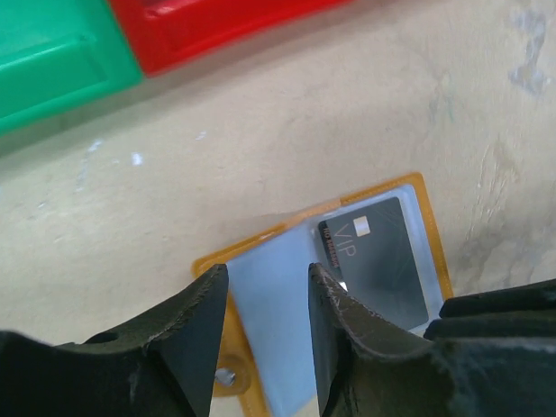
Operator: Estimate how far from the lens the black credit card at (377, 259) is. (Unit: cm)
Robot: 21.2 centimeters
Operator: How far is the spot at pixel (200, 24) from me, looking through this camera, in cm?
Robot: 16.0 centimeters
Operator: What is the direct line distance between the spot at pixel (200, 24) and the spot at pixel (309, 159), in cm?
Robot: 9.3 centimeters
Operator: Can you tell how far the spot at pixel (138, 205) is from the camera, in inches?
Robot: 7.6 inches
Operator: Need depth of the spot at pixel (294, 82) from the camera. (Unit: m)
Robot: 0.209 meters
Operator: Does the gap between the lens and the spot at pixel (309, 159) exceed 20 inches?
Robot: No
